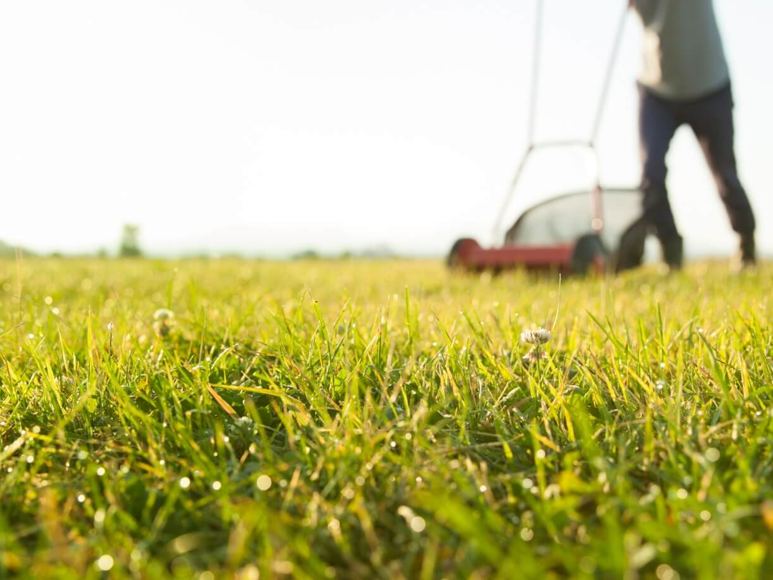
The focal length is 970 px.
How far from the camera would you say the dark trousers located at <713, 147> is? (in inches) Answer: Approximately 190.9 in.
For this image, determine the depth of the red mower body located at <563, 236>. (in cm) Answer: Approximately 520.5 cm.
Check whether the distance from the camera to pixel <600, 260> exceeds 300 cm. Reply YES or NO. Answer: YES.
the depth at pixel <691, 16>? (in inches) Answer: Approximately 180.1 in.
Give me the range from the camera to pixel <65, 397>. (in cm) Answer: Approximately 203.2 cm.
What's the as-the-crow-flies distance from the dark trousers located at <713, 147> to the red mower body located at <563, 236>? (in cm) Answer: Approximately 86.5 cm.
